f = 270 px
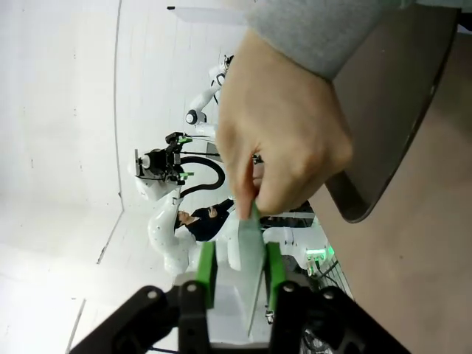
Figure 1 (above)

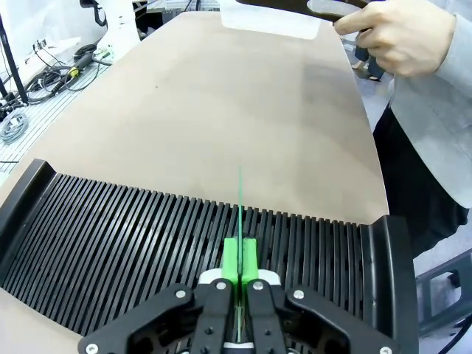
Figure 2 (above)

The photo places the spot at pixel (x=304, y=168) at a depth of 0.4 m.
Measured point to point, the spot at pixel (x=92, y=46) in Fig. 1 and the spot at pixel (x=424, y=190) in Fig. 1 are 3.2 m apart.
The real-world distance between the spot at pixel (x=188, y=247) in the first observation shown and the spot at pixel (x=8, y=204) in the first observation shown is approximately 4.1 m.
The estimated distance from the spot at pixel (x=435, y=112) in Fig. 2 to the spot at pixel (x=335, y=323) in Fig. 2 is 0.4 m.
